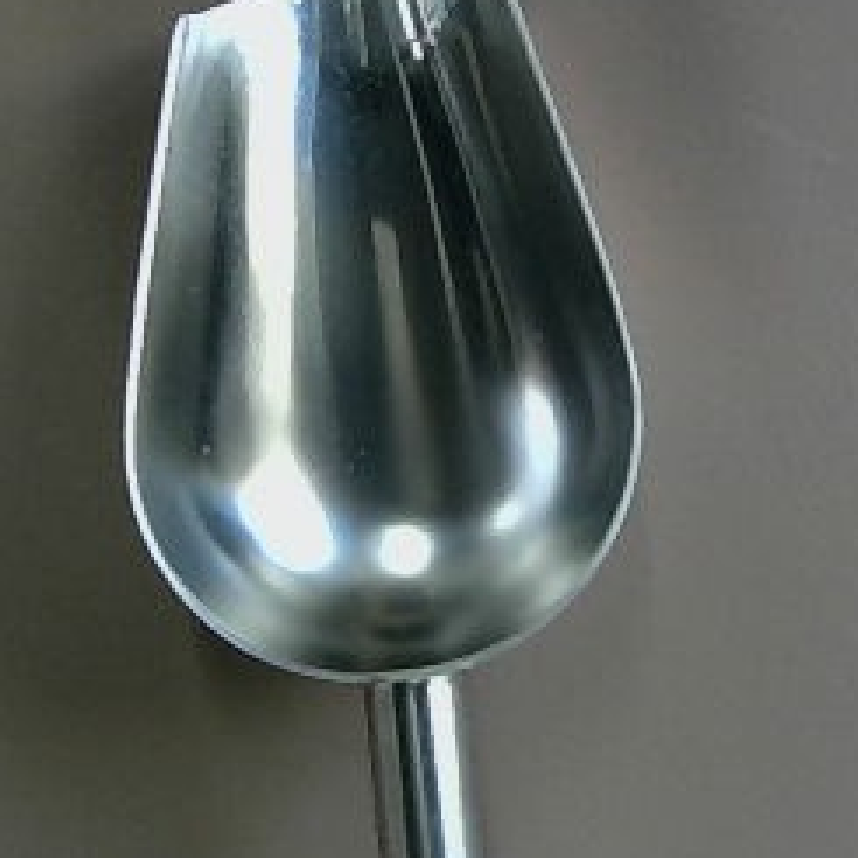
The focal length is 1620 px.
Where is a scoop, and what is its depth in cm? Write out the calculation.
Position in the image: (386, 379)
Edge pixels: (157, 560), (564, 605)
Apparent size = sqrt((564 - 157)^2 + (605 - 560)^2) = 409 px
True size ≈ 7.7 cm
Depth = focal length * true size / apparent size = 1620 * 7.7 / 409 = 30.5 cm
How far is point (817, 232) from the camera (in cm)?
34.3
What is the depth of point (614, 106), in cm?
34.6
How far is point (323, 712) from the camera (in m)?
0.345
